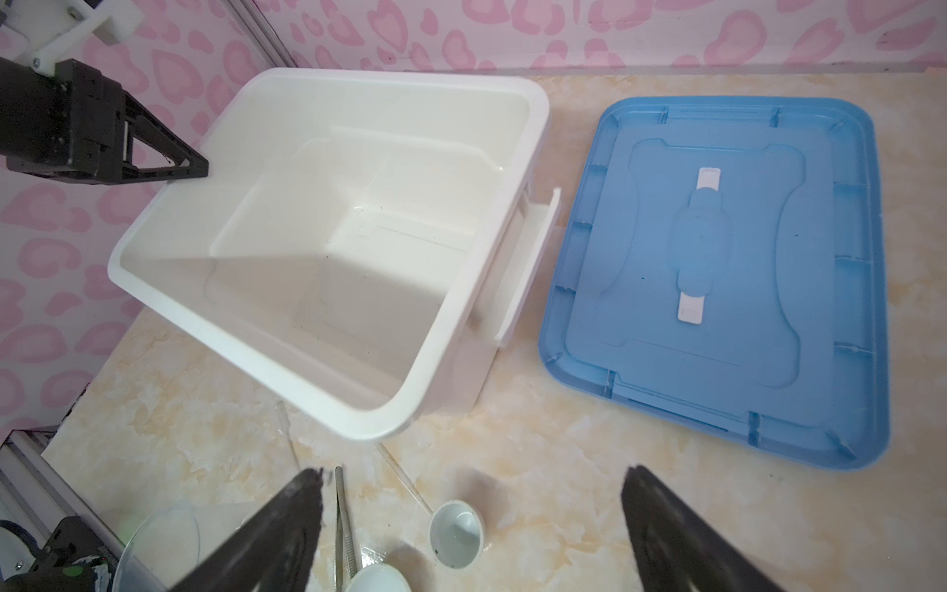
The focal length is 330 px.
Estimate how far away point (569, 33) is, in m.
0.459
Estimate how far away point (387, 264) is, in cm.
41.1
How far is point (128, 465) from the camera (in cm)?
40.9
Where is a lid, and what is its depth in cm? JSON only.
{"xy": [715, 319], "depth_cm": 29.0}
